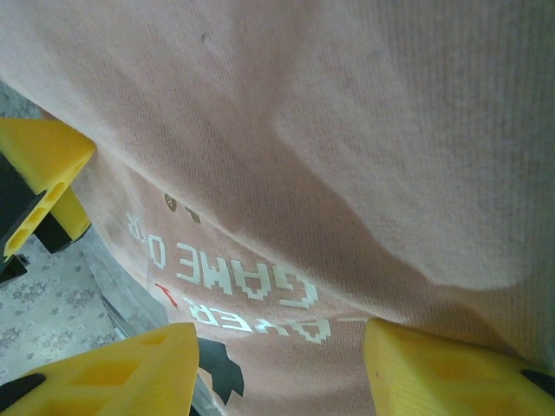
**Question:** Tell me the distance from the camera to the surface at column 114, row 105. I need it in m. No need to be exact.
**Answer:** It's 0.10 m away.

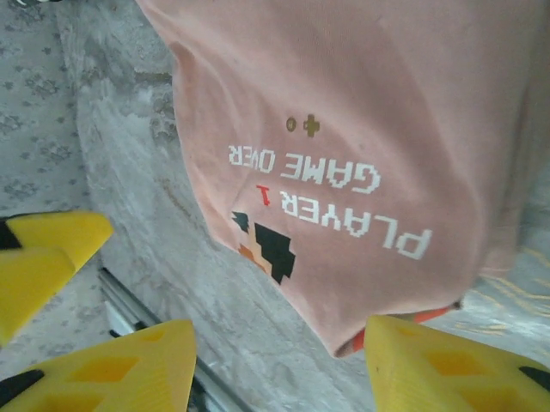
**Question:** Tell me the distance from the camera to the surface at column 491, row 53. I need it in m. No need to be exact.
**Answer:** It's 0.11 m away.

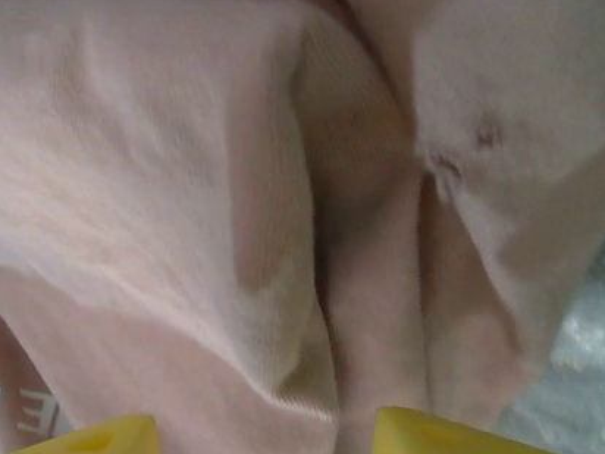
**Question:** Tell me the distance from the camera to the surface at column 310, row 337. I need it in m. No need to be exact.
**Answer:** It's 0.10 m away.

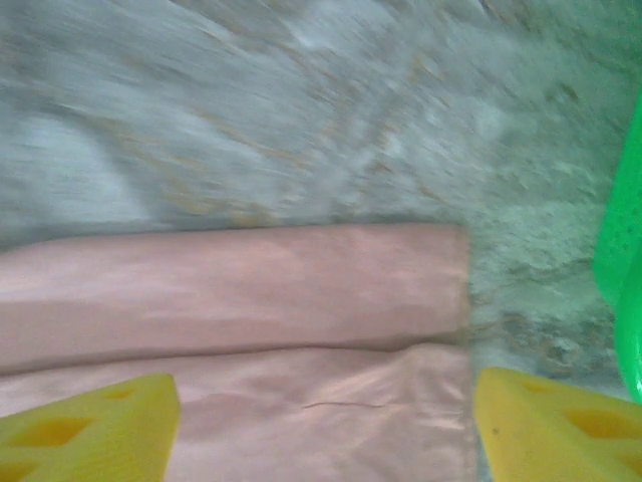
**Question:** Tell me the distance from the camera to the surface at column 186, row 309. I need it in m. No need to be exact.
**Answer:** It's 0.24 m away.

